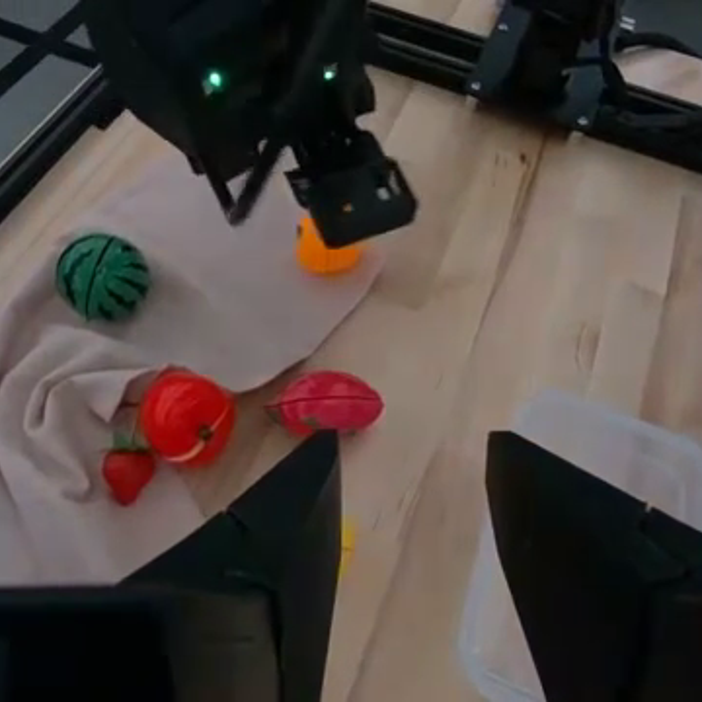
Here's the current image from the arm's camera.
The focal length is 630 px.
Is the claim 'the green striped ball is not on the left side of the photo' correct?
No
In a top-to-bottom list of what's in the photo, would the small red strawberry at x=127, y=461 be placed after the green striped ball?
Yes
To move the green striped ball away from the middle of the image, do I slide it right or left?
Left
